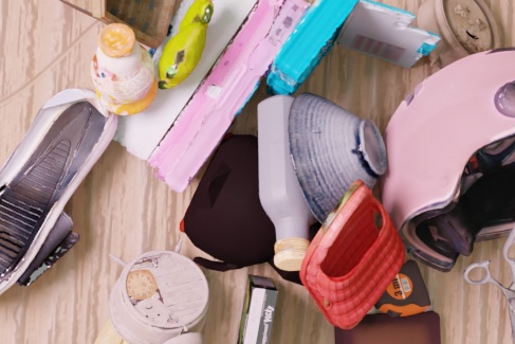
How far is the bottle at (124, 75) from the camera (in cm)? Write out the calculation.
Opposite edges: (123, 23), (123, 115)
Physical span parallel to the image plane: about 9.0 cm
Span in the image = 115 - 23 = 92 px
Focal length: about 970 px
Depth = focal length * physical span / span in the image = 970 * 9.0 / 92 = 94.9 cm
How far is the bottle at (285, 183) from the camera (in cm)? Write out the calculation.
Opposite edges: (268, 97), (299, 271)
Physical span parallel to the image plane: about 16.7 cm
Span in the image = sqrt((299 - 268)^2 + (271 - 97)^2) = 177 px
Depth = focal length * physical span / span in the image = 970 * 16.7 / 177 = 91.5 cm
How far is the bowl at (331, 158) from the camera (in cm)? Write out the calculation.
Opposite edges: (321, 96), (321, 223)
Physical span parallel to the image plane: about 11.9 cm
Span in the image = 223 - 96 = 127 px
Depth = focal length * physical span / span in the image = 970 * 11.9 / 127 = 90.9 cm
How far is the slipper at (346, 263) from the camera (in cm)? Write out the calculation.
Opposite edges: (387, 212), (318, 307)
Physical span parallel to the image plane: about 11.0 cm
Span in the image = sqrt((387 - 318)^2 + (307 - 212)^2) = 117 px
Depth = focal length * physical span / span in the image = 970 * 11.0 / 117 = 91.2 cm
